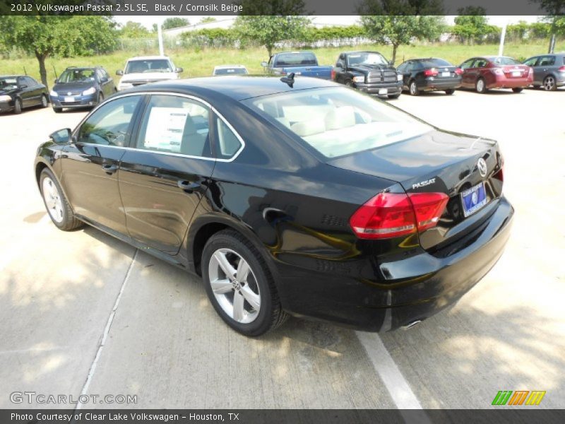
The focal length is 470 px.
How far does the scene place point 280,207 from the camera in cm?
259

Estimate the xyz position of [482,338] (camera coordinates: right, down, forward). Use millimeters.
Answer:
(1291, 816, 3023)

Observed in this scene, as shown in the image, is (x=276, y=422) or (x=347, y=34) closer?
(x=276, y=422)

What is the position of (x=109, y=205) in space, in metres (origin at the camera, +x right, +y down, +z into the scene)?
(-1.52, -0.06, 4.09)

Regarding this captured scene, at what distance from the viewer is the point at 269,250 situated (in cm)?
267

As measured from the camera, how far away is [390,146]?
2.91m

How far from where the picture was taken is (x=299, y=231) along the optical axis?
2521mm

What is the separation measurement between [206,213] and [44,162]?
2.95 meters

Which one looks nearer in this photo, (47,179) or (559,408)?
(559,408)

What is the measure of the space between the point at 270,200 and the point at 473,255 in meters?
1.20

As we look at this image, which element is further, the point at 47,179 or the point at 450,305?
the point at 47,179

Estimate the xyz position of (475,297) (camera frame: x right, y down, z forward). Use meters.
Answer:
(1.44, 0.64, 3.50)

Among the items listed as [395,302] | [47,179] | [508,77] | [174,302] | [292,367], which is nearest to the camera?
[395,302]

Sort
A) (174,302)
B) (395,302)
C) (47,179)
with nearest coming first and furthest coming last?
1. (395,302)
2. (174,302)
3. (47,179)

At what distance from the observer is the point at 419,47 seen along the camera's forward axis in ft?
157

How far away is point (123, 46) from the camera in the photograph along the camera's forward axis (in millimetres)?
44812

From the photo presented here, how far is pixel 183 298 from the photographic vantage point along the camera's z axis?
12.1ft

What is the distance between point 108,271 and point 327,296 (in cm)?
249

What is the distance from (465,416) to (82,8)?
2550 cm

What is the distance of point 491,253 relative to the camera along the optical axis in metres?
2.88

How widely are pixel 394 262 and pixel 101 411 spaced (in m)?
1.80

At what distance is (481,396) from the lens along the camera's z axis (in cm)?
254

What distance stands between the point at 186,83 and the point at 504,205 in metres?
2.50
